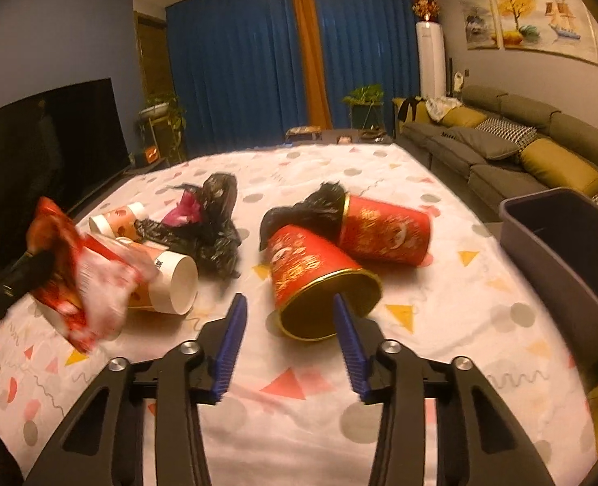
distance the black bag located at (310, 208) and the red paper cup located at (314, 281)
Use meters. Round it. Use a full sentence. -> Between the black bag located at (310, 208) and the red paper cup located at (314, 281), the distance is 0.1 m.
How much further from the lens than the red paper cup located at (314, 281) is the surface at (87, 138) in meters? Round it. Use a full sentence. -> The surface at (87, 138) sits deeper in the scene than the red paper cup located at (314, 281), by 1.0 m.
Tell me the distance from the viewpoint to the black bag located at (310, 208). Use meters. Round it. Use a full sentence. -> The black bag located at (310, 208) has a depth from the camera of 0.2 m.
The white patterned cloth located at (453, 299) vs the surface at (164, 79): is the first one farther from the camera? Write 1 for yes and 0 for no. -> 0
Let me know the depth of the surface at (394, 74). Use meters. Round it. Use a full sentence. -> In camera coordinates, the surface at (394, 74) has a depth of 2.5 m.
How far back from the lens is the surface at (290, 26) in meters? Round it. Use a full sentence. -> In this image, the depth of the surface at (290, 26) is roughly 2.2 m.
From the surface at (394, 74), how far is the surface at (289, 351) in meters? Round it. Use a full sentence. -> As the crow flies, the surface at (394, 74) to the surface at (289, 351) is 3.5 m.
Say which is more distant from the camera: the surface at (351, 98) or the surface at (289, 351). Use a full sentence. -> Comparing the surface at (351, 98) with the surface at (289, 351), the object at greater depth is the surface at (351, 98).
